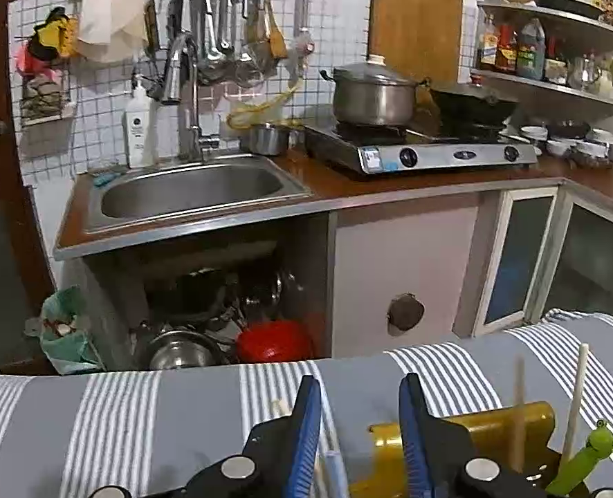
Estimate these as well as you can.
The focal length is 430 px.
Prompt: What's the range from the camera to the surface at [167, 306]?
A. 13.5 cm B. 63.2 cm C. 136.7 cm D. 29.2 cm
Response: C

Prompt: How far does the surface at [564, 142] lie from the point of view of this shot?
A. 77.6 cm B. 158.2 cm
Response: B

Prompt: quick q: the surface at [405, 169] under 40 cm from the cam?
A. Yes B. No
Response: B

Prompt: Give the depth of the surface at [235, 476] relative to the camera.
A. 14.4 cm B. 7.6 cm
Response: B

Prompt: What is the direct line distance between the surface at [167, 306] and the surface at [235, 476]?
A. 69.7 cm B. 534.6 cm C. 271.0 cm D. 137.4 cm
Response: D

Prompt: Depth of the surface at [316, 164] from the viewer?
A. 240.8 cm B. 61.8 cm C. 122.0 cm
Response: C

